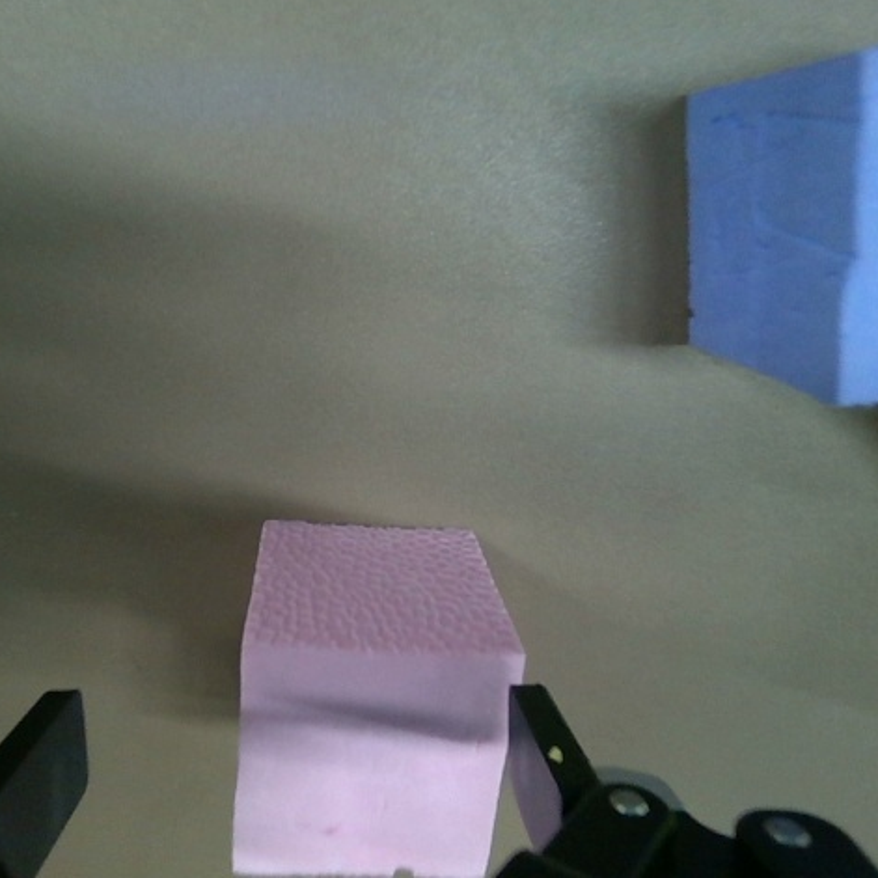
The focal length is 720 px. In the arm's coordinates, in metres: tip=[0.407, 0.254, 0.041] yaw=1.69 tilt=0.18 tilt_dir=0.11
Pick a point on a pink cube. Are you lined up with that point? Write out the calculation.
Pink cube: pixel (370, 699)
Where the gripper would land: (298, 696)
Offset right in the picture ≈ 0.016 m
Offset up in the picture ≈ 0.007 m
Picture right, in the arm's axes = (cos(yaw), sin(yaw)) = (cos(1.69), sin(1.69)) = (-0.119, 0.993)
Picture up, in the arm's axes = (-sin(yaw), cos(yaw)) = (-0.993, -0.119)
Move = offset right × picture right + offset up × picture up = 0.016 × (-0.119, 0.993) + 0.007 × (-0.993, -0.119) = (-0.009, 0.015) m
New position = tip + move = (0.407, 0.254) + (-0.009, 0.015) = (0.398, 0.269) m
Distance to move = √((-0.009)² + 0.015²) = 0.017 m
Lined up (within 0.02 m)? 0.017 < 0.02, so yes
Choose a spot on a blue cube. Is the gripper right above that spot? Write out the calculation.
Blue cube: pixel (817, 228)
Where the gripper would land: (298, 696)
Offset right in the picture ≈ 0.100 m
Offset up in the picture ≈ 0.101 m
Picture right, in the arm's axes = (cos(yaw), sin(yaw)) = (cos(1.69), sin(1.69)) = (-0.119, 0.993)
Picture up, in the arm's axes = (-sin(yaw), cos(yaw)) = (-0.993, -0.119)
Move = offset right × picture right + offset up × picture up = 0.100 × (-0.119, 0.993) + 0.101 × (-0.993, -0.119) = (-0.112, 0.087) m
New position = tip + move = (0.407, 0.254) + (-0.112, 0.087) = (0.295, 0.341) m
Distance to move = √((-0.112)² + 0.087²) = 0.142 m
Lined up (within 0.02 m)? 0.142 ≥ 0.02, so no
